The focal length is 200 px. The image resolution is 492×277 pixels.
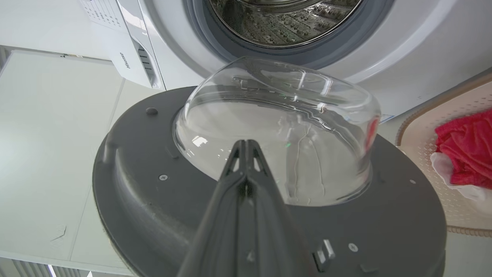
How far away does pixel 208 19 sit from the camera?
0.361 m

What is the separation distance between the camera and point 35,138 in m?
0.966

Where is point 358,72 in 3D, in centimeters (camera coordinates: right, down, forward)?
(24.7, -14.5, 44.0)

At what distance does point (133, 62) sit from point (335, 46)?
0.439 meters

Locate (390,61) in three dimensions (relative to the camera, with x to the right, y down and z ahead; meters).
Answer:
(0.286, -0.154, 0.391)

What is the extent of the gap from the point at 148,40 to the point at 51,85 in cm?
107.6

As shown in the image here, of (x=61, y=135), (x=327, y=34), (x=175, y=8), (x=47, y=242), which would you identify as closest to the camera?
(x=175, y=8)

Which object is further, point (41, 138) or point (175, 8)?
point (41, 138)

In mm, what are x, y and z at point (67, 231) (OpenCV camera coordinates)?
(-808, 423, 866)

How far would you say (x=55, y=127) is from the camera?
0.989 m

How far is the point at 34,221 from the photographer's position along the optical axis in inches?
34.08

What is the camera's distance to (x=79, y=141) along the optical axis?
0.993 m

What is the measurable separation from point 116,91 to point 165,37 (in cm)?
88.6

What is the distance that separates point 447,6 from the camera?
0.280m

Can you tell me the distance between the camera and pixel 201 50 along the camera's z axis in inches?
15.99

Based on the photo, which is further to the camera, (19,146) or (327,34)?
(19,146)

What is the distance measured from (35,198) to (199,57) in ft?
3.647

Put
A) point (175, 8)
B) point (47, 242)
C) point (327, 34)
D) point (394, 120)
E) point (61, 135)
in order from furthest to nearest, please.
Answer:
point (61, 135) > point (47, 242) > point (394, 120) > point (327, 34) > point (175, 8)

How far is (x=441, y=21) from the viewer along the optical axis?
0.991 feet

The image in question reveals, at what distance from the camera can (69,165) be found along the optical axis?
3.185 ft

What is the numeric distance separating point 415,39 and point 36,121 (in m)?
1.529

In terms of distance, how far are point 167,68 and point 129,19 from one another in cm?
12.7
